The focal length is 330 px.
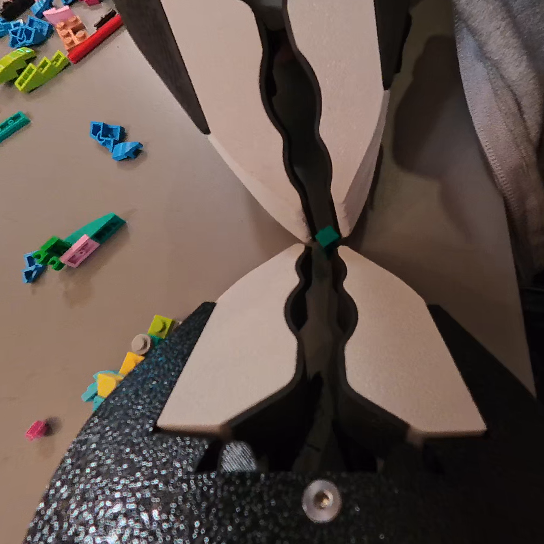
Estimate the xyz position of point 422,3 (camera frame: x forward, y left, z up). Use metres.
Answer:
(0.178, -0.089, 0.155)

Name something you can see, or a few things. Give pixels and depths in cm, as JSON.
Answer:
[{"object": "grey-tan table", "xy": [105, 305], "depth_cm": 16.6}]

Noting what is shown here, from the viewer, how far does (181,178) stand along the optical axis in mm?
179

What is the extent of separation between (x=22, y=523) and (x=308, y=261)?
0.152 meters

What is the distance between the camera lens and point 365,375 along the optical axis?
0.233 feet

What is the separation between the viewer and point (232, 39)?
4.17 inches

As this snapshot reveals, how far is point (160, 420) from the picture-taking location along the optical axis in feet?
0.223

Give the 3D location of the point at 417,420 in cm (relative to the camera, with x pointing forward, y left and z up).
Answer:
(6.1, -2.9, -2.9)

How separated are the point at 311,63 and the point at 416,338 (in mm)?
91

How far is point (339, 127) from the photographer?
0.363 ft

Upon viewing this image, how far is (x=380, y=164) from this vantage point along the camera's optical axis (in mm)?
155

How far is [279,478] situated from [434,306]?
0.206 feet

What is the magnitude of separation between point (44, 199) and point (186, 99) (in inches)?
4.77

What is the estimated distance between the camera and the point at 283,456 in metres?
0.127

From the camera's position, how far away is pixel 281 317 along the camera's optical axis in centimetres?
9.0
